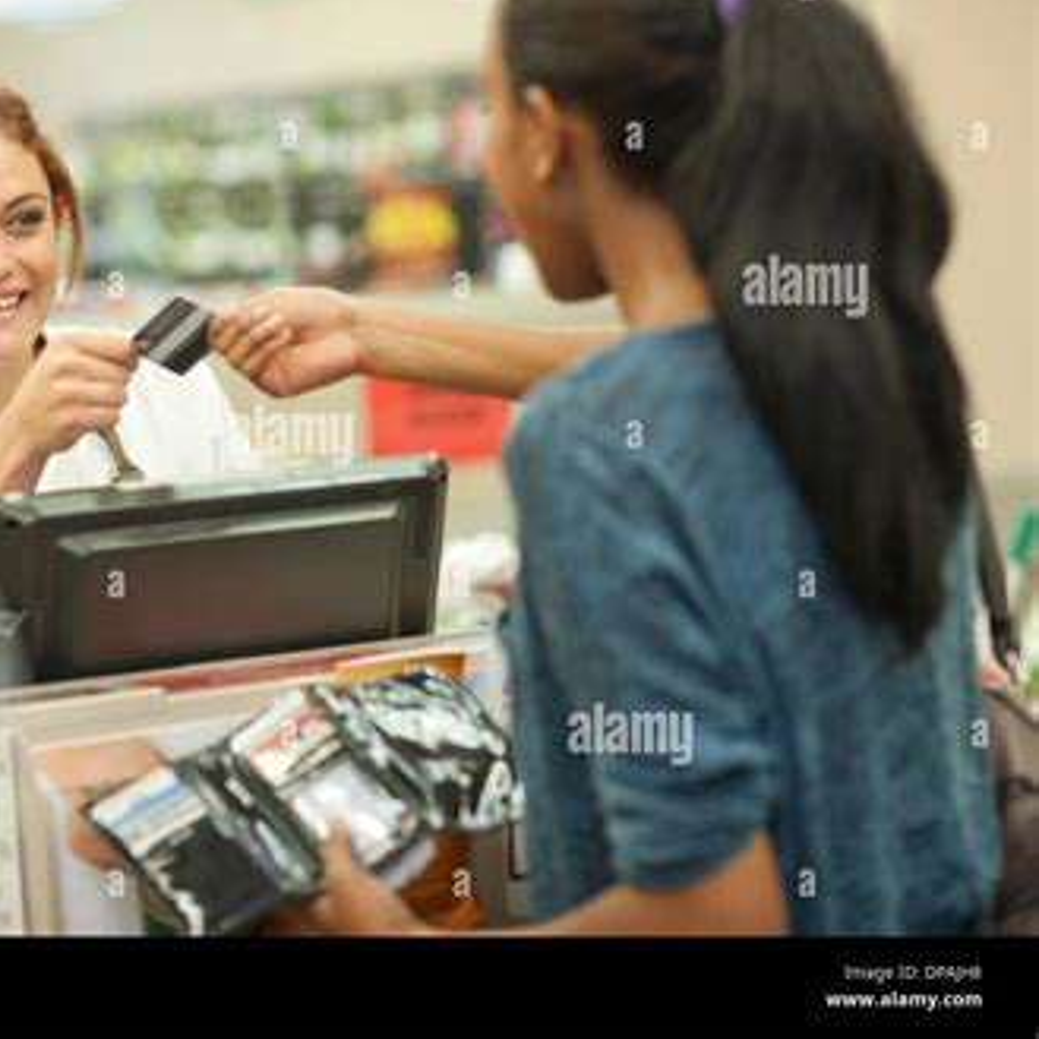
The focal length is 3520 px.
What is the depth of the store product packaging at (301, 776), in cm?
248.5
